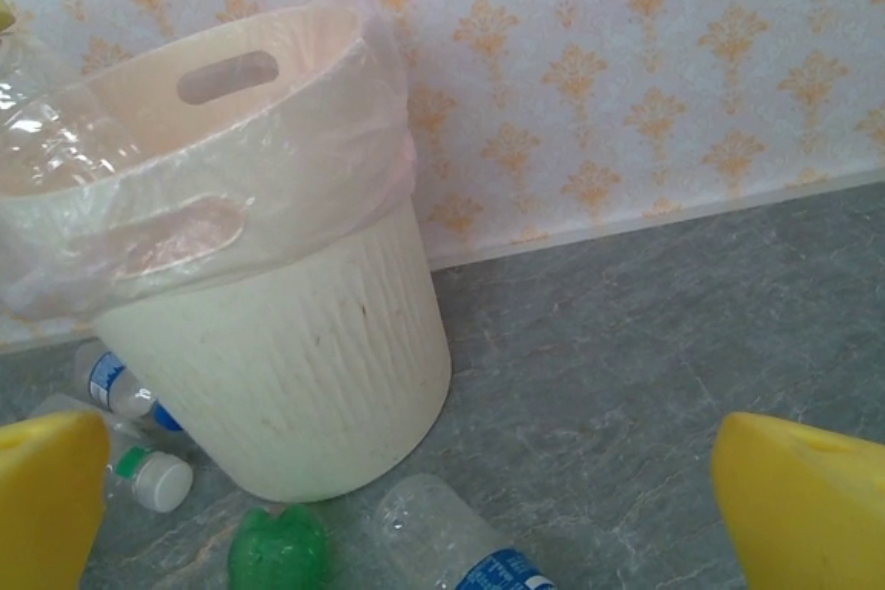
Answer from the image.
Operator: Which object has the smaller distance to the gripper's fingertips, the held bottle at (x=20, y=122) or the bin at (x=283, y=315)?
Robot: The bin
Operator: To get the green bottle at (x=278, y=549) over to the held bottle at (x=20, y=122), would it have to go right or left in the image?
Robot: Left
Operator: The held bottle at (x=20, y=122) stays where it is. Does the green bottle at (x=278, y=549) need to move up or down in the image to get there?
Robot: Up
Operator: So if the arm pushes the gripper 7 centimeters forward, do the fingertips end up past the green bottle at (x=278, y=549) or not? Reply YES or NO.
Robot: NO
